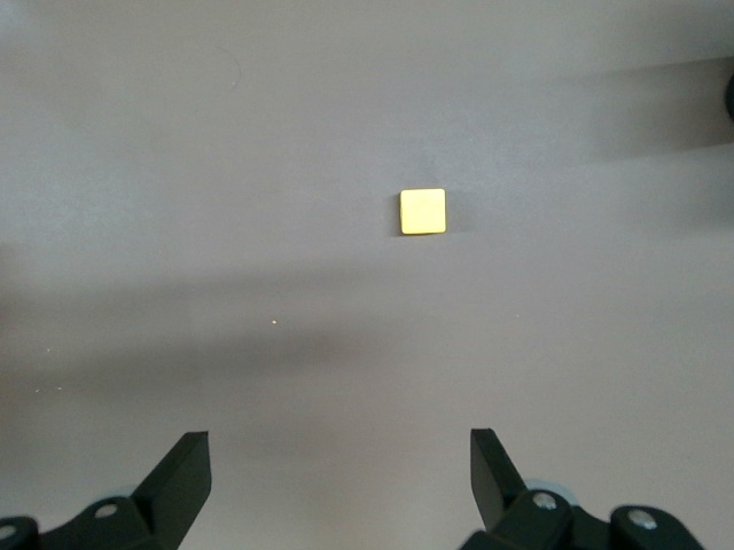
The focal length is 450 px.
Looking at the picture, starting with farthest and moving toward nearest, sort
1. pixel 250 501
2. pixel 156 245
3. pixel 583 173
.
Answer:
pixel 250 501
pixel 156 245
pixel 583 173

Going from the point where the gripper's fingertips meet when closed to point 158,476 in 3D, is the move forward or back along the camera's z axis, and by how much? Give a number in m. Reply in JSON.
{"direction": "back", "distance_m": 0.044}

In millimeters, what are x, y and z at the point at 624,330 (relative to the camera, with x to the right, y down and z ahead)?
(324, 68, 560)

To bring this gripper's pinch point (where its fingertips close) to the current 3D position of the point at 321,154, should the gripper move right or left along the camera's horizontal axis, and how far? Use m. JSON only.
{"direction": "left", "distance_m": 0.049}

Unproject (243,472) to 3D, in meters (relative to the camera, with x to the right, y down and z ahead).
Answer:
(-0.175, 0.271, 0.611)

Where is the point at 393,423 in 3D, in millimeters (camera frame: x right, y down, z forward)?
(32, 196, 591)

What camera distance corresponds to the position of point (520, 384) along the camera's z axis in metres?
0.576

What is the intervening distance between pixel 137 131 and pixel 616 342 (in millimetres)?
663

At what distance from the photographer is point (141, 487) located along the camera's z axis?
0.117 metres

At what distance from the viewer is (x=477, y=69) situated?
0.525 m

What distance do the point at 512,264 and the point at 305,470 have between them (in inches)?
15.39

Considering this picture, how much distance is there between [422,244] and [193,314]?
31.3 cm

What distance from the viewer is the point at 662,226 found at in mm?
540

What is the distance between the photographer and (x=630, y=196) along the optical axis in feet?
1.763

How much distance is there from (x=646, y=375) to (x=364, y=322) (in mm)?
370

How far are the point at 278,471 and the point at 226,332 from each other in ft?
0.675

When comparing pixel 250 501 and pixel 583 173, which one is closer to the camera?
pixel 583 173

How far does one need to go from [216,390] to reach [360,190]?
328 mm

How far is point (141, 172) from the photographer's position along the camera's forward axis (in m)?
0.560

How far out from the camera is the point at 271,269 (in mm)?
570

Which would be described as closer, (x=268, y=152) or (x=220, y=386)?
(x=268, y=152)

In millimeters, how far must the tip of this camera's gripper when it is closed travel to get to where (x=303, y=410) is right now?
454

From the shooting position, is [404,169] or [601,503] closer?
[404,169]

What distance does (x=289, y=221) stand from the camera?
56.1cm

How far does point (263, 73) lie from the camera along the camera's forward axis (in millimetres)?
537

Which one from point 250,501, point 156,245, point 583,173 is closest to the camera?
point 583,173

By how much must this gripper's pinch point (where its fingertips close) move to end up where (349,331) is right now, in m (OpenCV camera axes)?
(-0.016, 0.012, 0.413)
